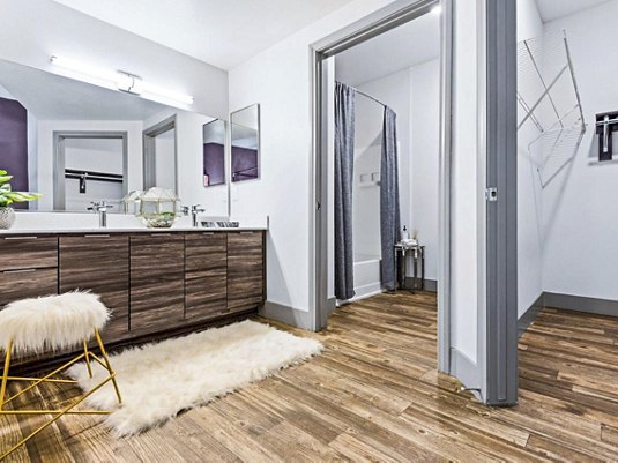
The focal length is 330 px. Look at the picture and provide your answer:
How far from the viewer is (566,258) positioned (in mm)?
3059

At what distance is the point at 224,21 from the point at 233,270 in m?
1.84

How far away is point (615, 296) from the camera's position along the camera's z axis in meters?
2.83

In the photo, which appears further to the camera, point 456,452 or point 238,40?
point 238,40

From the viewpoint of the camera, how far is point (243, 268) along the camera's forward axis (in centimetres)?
266

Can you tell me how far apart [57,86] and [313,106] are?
1736 millimetres

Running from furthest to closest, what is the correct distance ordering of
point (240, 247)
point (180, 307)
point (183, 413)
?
point (240, 247), point (180, 307), point (183, 413)

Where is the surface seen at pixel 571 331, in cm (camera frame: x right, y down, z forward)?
(188, 72, 244)

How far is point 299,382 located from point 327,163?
5.32 ft

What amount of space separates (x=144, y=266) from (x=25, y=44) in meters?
1.57

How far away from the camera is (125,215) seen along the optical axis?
246 centimetres

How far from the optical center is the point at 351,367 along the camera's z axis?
1.83m

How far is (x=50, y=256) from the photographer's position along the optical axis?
66.6 inches

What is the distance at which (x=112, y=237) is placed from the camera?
1926mm

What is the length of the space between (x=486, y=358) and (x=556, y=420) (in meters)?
0.31

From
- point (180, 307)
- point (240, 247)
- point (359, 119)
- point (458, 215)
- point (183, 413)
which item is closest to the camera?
point (183, 413)

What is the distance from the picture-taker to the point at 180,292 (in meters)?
2.24

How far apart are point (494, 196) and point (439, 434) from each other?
97 cm

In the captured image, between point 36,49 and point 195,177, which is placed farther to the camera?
point 195,177

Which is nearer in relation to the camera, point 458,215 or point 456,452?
point 456,452

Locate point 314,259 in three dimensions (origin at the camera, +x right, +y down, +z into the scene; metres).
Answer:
(0.04, 0.21, 2.51)

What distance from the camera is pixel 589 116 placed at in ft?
9.73

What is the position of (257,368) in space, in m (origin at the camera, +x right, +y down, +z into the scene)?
(-0.27, 0.72, 1.75)
